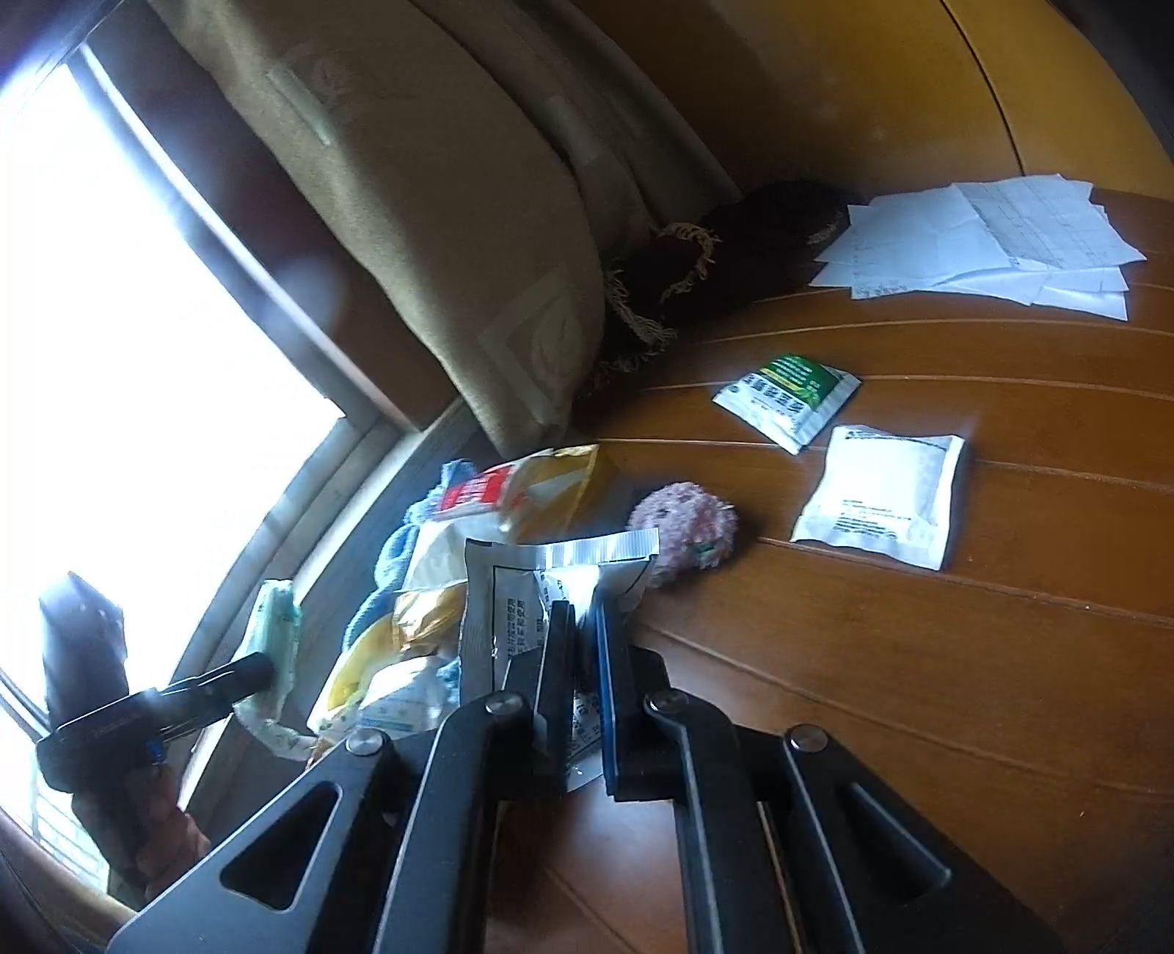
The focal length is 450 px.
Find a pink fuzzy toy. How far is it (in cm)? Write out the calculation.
Pixel: (695, 521)
Endpoints: (668, 485), (700, 568)
Size in pixels = sqrt((700 - 668)^2 + (568 - 485)^2) = 89 px
Physical size: about 4.7 cm
Depth = focal length * physical size / size in pixels = 450 * 4.7 / 89 = 23.8 cm
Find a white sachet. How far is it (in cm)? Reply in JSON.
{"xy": [882, 494], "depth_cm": 17.3}
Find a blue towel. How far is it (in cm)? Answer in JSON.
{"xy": [393, 561], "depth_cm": 30.7}
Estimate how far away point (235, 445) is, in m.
0.414
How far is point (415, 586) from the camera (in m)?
0.229
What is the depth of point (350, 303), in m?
0.353
